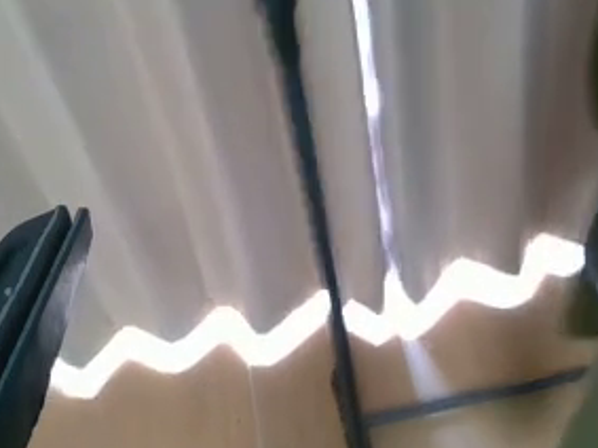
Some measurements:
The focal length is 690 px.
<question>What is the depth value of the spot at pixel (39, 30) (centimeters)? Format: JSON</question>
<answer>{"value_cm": 81.7}</answer>
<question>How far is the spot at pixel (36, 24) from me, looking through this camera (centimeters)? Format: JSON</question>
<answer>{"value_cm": 81.1}</answer>
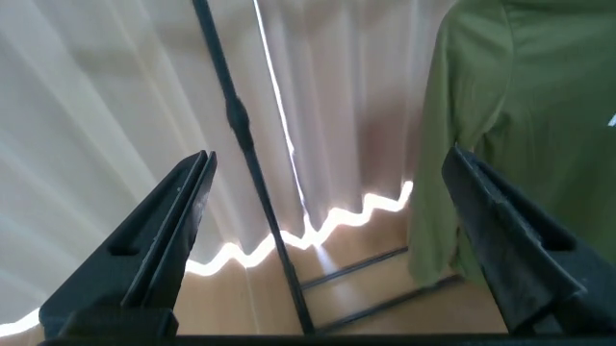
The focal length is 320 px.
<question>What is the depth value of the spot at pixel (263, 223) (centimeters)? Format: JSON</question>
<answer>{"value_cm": 118.0}</answer>
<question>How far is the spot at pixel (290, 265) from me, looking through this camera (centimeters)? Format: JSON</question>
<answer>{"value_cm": 104.0}</answer>
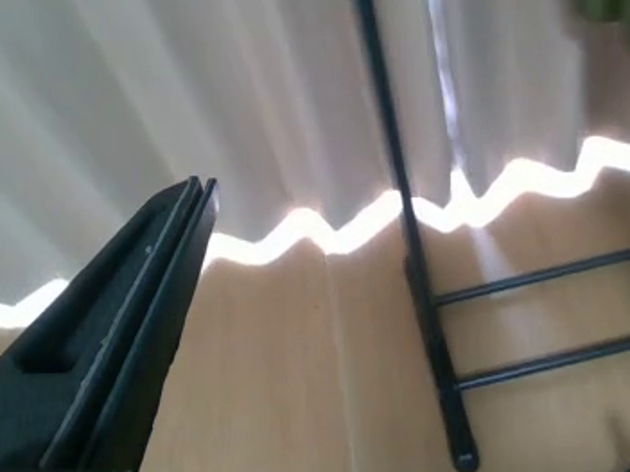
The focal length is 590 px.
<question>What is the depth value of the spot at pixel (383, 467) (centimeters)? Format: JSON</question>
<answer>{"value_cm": 84.2}</answer>
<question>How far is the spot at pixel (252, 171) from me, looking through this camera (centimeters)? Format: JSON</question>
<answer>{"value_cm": 105.7}</answer>
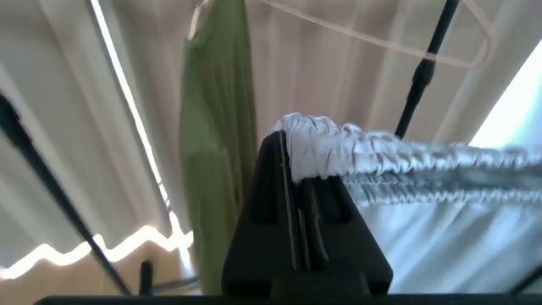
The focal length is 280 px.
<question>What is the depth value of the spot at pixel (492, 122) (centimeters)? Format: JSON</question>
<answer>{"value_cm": 117.5}</answer>
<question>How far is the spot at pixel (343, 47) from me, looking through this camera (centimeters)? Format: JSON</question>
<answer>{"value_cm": 78.0}</answer>
